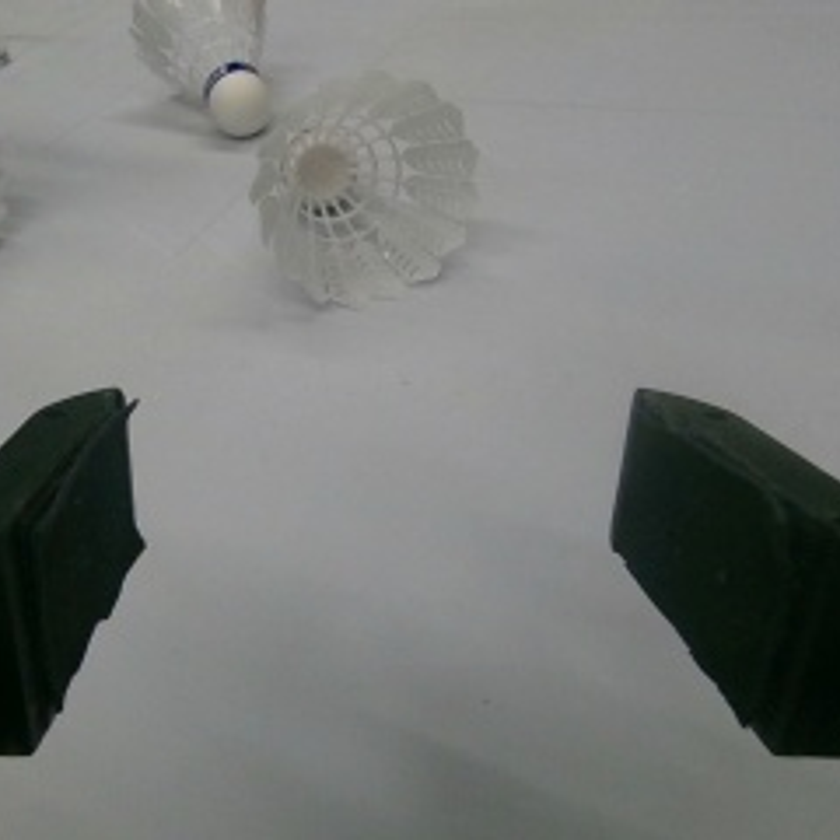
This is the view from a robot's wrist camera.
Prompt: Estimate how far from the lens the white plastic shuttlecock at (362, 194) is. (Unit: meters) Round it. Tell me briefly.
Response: Roughly 0.22m.

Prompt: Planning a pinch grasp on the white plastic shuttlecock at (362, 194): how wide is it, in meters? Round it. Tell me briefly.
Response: Approximately 0.06m.

